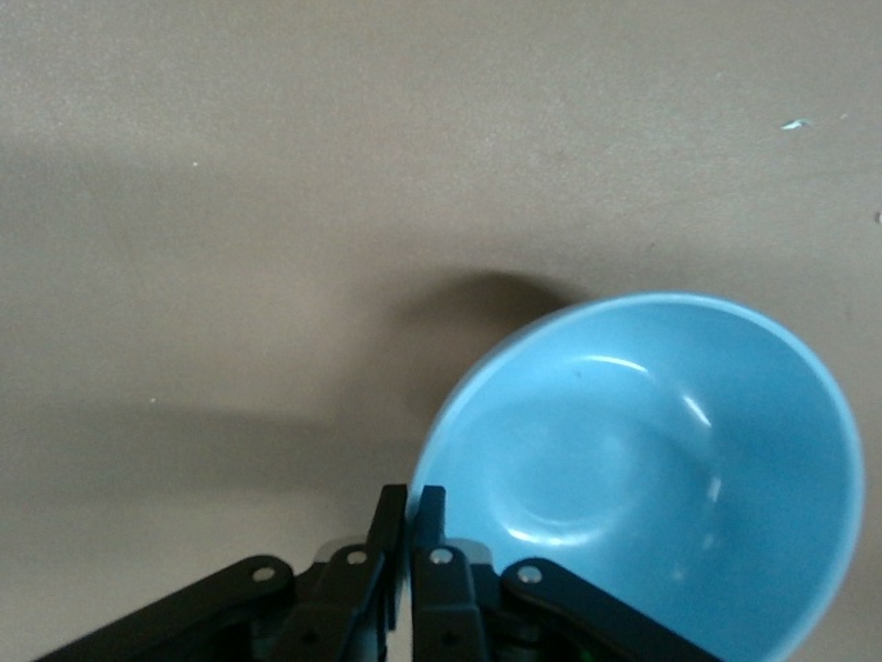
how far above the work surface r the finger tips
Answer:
roughly 37 mm
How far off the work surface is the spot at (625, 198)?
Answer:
roughly 0 mm
